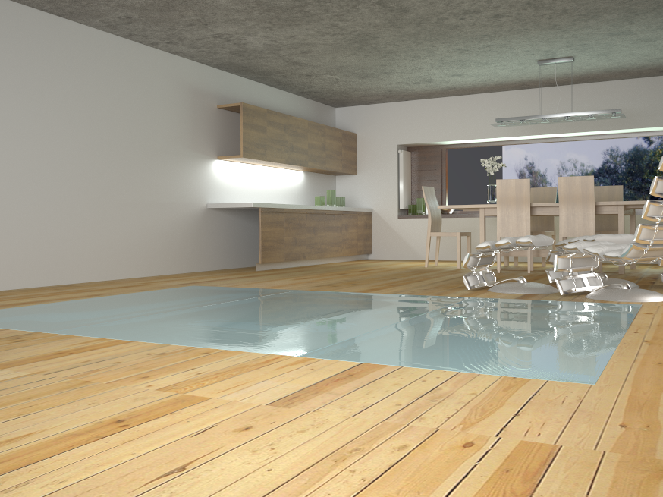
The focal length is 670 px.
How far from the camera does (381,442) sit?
160cm

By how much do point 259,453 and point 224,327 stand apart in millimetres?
1972

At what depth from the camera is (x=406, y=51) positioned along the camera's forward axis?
7.38 meters

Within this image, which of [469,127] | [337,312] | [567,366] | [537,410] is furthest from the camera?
[469,127]

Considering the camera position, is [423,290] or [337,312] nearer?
[337,312]

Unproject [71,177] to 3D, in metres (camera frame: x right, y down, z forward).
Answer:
(-2.41, -0.66, 6.29)

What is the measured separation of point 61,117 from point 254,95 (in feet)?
10.3

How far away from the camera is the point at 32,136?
591 cm

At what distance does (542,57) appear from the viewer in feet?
25.0

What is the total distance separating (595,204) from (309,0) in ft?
11.8

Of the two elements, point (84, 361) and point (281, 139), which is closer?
point (84, 361)

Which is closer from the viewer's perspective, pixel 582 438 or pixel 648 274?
pixel 582 438

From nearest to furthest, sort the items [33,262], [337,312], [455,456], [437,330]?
1. [455,456]
2. [437,330]
3. [337,312]
4. [33,262]

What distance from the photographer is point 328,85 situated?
359 inches

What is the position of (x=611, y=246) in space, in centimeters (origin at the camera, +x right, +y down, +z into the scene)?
(197, -2, 468)

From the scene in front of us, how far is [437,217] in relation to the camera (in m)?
8.50

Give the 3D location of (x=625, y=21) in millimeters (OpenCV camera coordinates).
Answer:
(2800, -2160, 6275)

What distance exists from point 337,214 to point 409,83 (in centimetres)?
207

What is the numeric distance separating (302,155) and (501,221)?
3106 millimetres

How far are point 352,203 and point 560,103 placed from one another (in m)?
3.50

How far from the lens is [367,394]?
206cm

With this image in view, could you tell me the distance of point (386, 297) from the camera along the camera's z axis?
16.0ft

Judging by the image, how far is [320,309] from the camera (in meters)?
4.16
